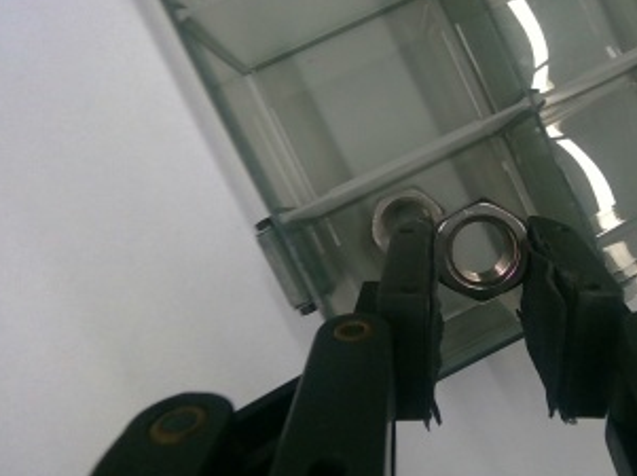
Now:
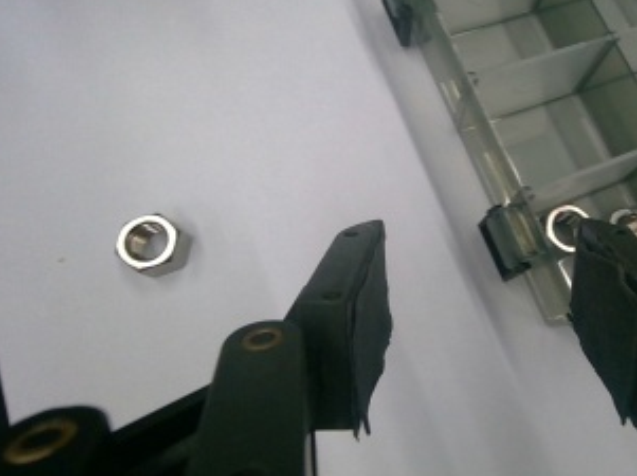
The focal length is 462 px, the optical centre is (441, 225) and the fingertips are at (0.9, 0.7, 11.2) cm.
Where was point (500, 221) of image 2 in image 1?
[274, 241]
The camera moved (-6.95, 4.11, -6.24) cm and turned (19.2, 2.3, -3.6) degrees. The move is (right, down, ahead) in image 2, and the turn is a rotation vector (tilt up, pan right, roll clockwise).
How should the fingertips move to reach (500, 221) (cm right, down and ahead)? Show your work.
Same point in image 1: (274, 241)
Lens distortion: small
Corrected for the turn = (274, 241) rotated by (-19.2, -2.3, 3.6) degrees = (234, 393)
Shift in x = 234 - 500 = -266 px
Pixels from centre = 234 - 441 = -207 px
Depth = (focal length * move right - pixels from centre * move ahead) / shift = (462 * (-6.95) - (-207) * (-6.24)) / (-266) = (-3210.9 - 1291.68) / (-266) = -4502.58 / (-266) = 16.9 cm
Right of the camera = (x - centre x) * depth / focal length = (500 - 441) * 16.9 / 462 = 2.2 cm
Down from the camera = (y - centre y) * depth / focal length = (221 - 225) * 16.9 / 462 = -0.1 cm
From the fingertips = (right, down, depth) - fingertips = (2.2, -0.1, 16.9) - (0.9, 0.7, 11.2) = (1.3, -0.8, 5.7) cm
Between the fingers? no
